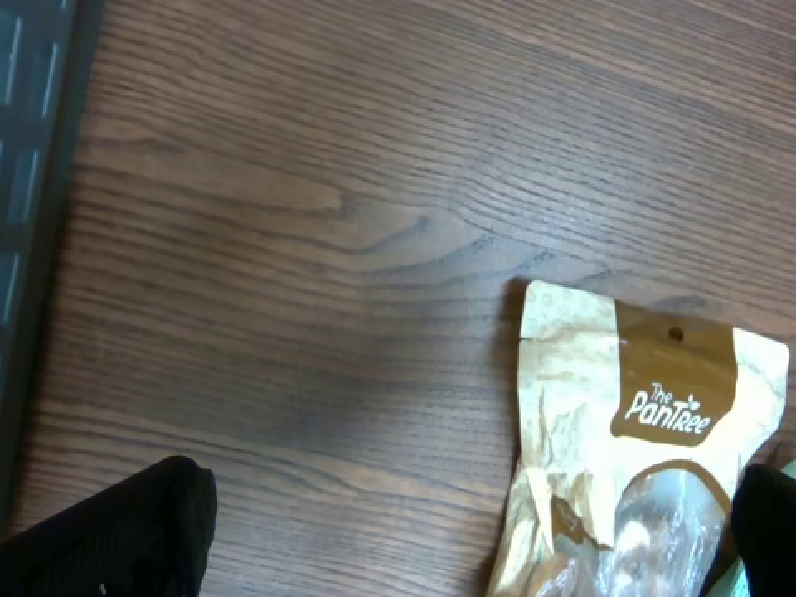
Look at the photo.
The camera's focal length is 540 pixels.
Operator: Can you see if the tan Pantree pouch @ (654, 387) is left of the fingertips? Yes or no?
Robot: No
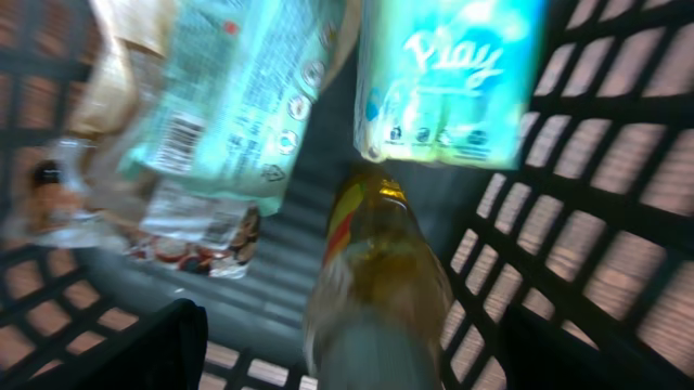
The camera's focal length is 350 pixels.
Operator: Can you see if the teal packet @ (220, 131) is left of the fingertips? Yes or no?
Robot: Yes
